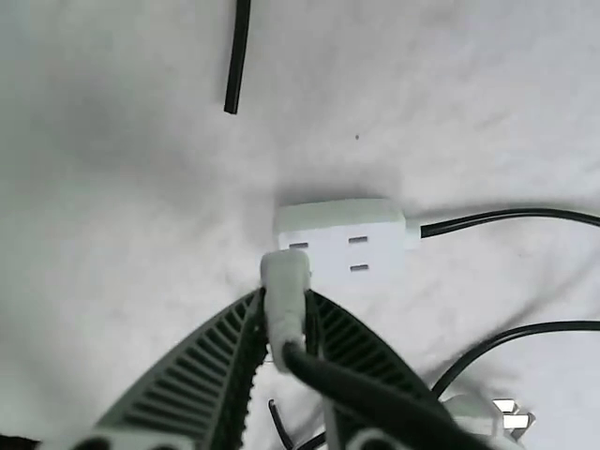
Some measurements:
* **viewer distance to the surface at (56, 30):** 15.8cm
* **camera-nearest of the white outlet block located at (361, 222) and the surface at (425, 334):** the white outlet block located at (361, 222)
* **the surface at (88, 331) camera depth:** 21.7cm
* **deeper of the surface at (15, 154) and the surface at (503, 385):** the surface at (503, 385)
